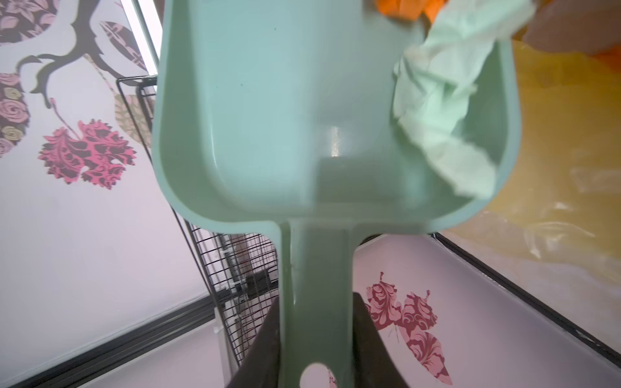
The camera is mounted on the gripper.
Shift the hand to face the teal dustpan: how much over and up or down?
1.4 centimeters left, then 4.9 centimeters up.
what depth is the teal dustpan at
11.4 centimeters.
